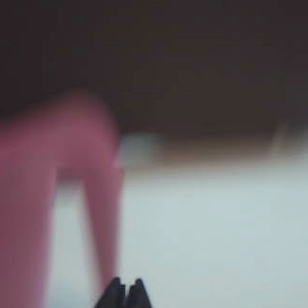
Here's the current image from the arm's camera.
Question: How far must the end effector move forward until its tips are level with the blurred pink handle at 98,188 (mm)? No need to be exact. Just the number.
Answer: 196

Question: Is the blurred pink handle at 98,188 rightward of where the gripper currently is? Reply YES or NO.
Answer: NO

